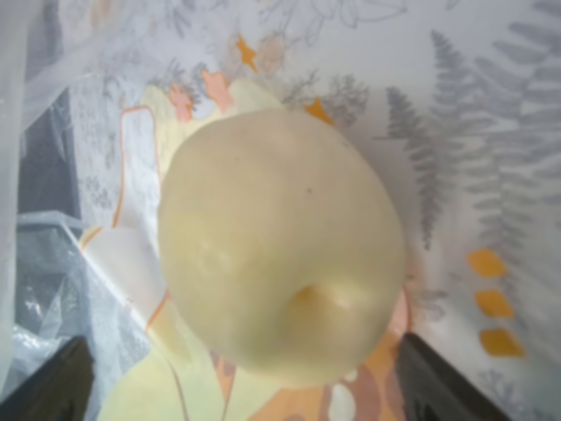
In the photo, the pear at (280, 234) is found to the right of the gripper.
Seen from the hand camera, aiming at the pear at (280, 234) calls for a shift up.
